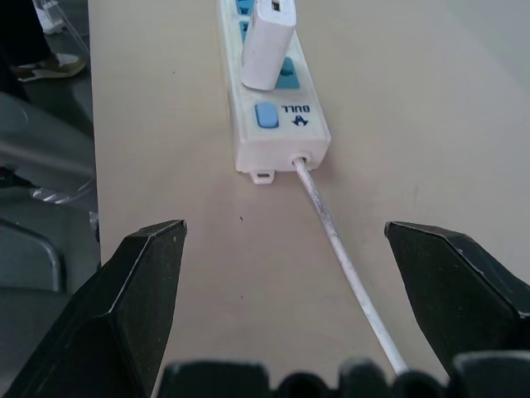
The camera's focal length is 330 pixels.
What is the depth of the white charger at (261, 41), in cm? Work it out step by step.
True size ≈ 2.3 cm
Opposite edges: (246, 37), (287, 48)
Size in the image = sqrt((287 - 246)^2 + (48 - 37)^2) = 42 px
Depth = focal length * true size / size in the image = 330 * 2.3 / 42 = 18.1 cm
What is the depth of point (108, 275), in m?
0.065
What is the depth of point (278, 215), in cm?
19.8
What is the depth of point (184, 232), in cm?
10.3
